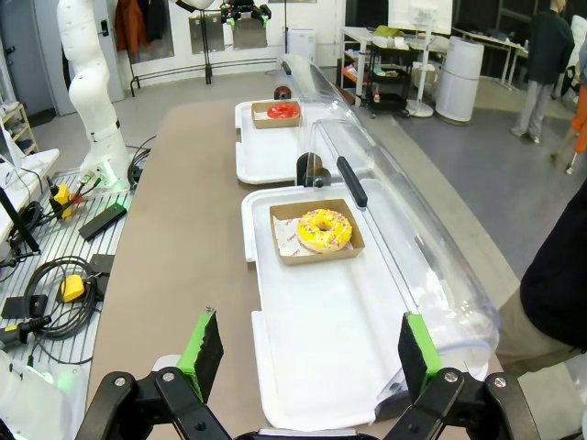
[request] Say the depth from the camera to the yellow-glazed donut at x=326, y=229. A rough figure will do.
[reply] ~572 mm
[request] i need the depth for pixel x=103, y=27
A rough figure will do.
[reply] ~2962 mm
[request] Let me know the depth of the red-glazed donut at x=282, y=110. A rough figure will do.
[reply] ~932 mm
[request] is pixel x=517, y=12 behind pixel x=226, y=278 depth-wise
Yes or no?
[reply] yes
